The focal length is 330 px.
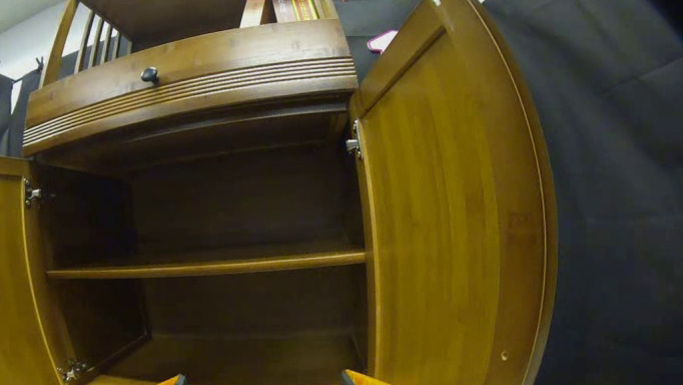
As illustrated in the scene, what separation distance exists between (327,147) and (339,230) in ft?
0.762

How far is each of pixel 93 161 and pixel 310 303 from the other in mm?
642

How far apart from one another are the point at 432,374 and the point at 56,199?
669 millimetres

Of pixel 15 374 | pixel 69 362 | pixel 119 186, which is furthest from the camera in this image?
pixel 119 186

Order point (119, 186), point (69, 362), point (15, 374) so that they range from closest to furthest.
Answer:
point (15, 374) < point (69, 362) < point (119, 186)

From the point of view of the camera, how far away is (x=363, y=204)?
1.389 feet

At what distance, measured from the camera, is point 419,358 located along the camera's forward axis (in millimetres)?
256

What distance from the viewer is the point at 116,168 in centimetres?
63.3

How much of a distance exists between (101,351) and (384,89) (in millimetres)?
764

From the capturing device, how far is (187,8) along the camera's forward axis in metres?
0.707

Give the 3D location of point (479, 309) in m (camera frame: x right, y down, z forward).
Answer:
(0.091, 0.076, 0.174)

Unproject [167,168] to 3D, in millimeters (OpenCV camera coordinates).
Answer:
(-450, -81, 753)

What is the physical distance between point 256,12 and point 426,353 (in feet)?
2.426

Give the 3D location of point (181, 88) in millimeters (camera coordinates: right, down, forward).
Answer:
(-216, -177, 396)

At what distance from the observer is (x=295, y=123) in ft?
1.577

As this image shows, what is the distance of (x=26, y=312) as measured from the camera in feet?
0.942

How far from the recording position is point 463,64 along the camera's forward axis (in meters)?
0.169

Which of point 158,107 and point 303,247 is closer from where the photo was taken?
point 158,107

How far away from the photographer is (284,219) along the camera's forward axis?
0.772 meters

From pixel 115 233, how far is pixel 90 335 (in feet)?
0.974

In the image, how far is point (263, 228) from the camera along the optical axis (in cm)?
76.4

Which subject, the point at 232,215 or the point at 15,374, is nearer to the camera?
the point at 15,374

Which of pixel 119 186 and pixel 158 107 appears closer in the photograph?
pixel 158 107
